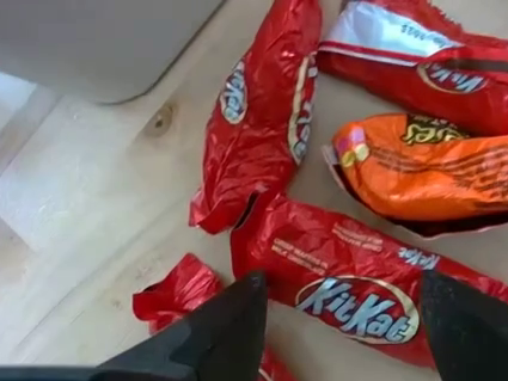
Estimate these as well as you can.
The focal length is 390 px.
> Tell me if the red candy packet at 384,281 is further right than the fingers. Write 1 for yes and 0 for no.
1
